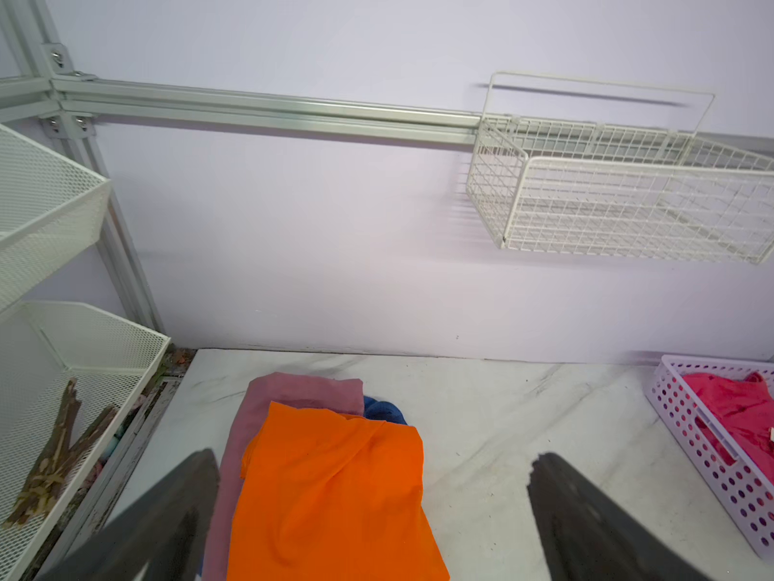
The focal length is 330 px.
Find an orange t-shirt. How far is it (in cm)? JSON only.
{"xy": [329, 517], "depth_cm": 32.9}
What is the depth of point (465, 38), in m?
0.359
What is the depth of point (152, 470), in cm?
42.9
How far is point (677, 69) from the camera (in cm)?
37.5
